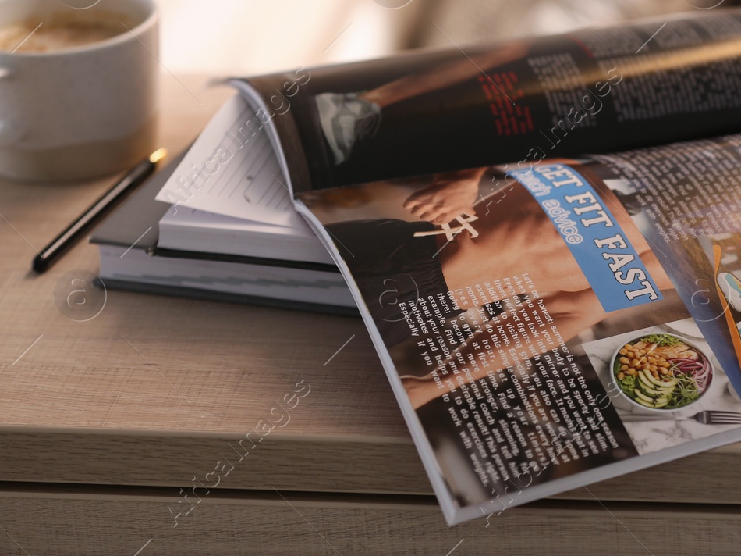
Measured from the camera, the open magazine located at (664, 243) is 59.4cm away.
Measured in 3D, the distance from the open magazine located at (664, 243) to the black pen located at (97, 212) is 28.4cm.
